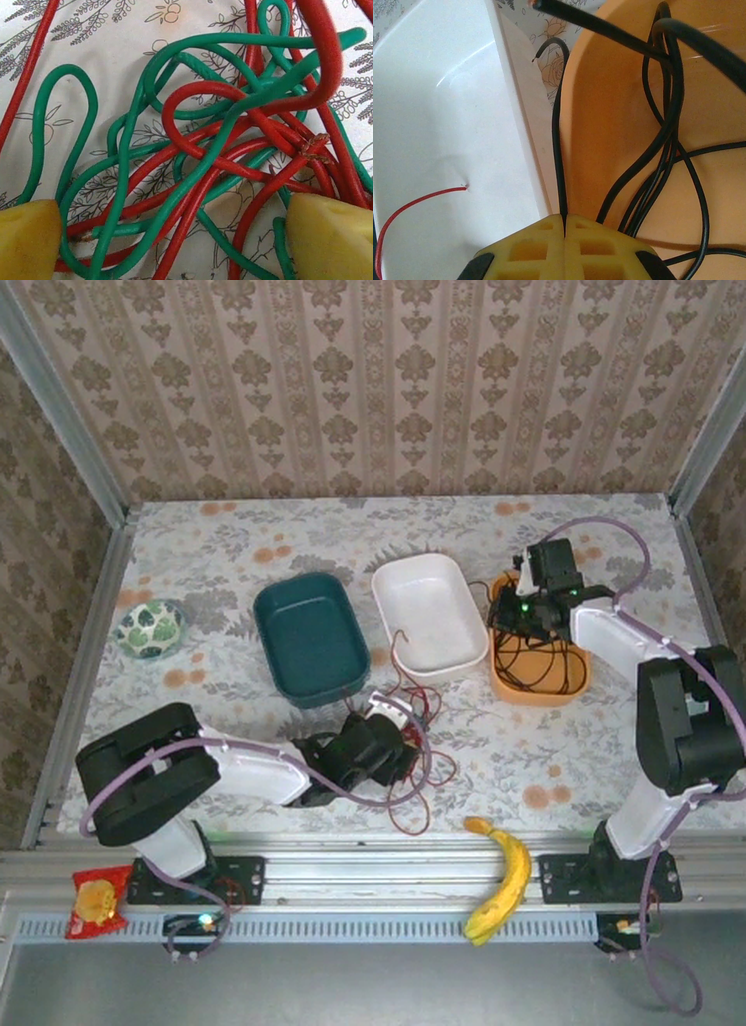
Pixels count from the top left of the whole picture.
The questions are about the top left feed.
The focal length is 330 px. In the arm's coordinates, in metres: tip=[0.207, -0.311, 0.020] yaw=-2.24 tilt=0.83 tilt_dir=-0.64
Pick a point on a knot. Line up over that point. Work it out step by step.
Knot: pixel (170, 249)
Spot straight below the gripper: (174, 213)
Error right in the image ~ -0.001 m
Error up in the image ~ -0.008 m
Image right, in the arm's axes = (cos(yaw), sin(yaw)) = (cos(-2.24), sin(-2.24)) = (-0.620, -0.784)
Image up, in the arm's axes = (-sin(yaw), cos(yaw)) = (0.784, -0.620)
Move = error right * image right + error up * image up = -0.001 * (-0.620, -0.784) + (-0.008) * (0.784, -0.620) = (-0.006, 0.006) m
New position = tip + move = (0.207, -0.311) + (-0.006, 0.006) = (0.201, -0.305) m
Distance to move = sqrt((-0.006)**2 + 0.006**2) = 0.008 m
Already lined up (within 0.02 m)? 0.008 < 0.02, so yes
